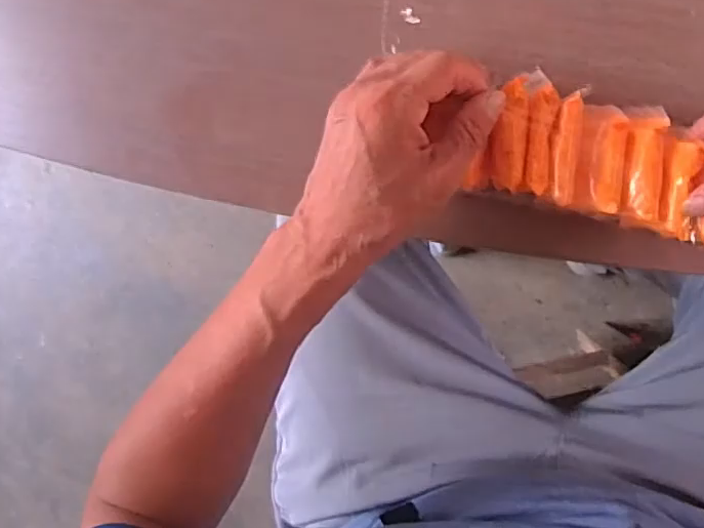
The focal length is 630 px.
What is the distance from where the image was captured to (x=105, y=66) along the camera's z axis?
17.07 inches

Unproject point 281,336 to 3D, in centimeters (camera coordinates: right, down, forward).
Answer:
(-3.8, 3.8, 32.7)

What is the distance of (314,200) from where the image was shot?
325mm

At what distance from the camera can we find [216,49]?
41.0 cm

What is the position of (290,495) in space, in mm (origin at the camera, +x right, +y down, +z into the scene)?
(-64, 202, 524)

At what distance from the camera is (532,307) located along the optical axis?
1.01 metres

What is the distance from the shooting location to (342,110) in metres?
0.31

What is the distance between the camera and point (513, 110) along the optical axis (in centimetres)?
32.5

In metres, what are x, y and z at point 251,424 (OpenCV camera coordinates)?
(-0.061, 0.092, 0.352)

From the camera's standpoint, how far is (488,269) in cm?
103.8

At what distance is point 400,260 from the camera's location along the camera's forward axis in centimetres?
55.8

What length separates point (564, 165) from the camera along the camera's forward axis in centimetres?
32.6
